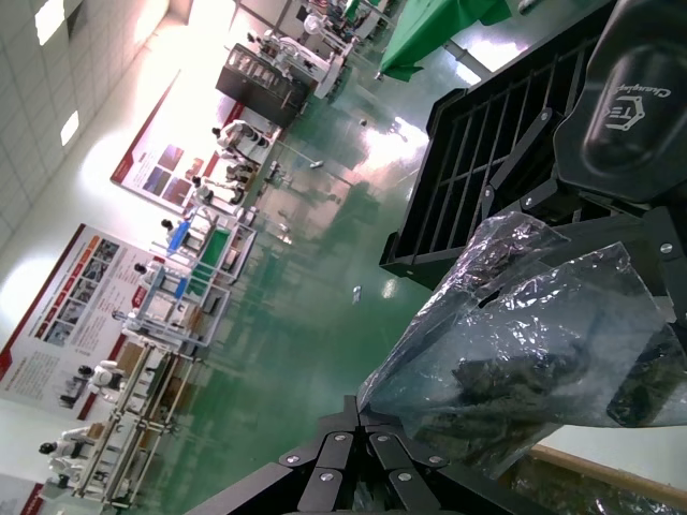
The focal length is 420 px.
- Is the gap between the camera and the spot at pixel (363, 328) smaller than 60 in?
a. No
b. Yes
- a
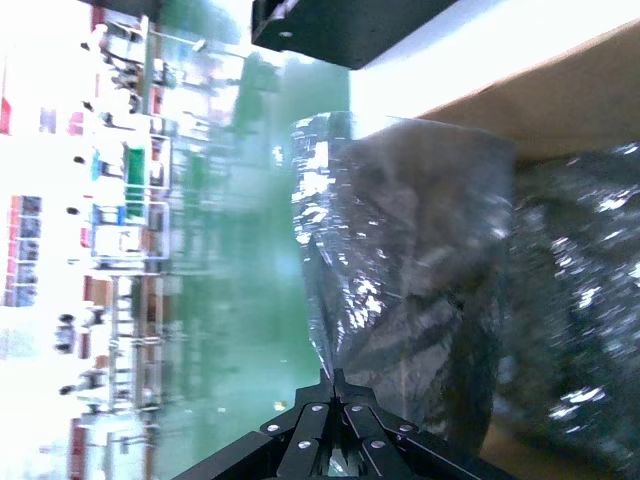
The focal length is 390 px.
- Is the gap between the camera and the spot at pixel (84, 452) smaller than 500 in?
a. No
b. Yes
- b
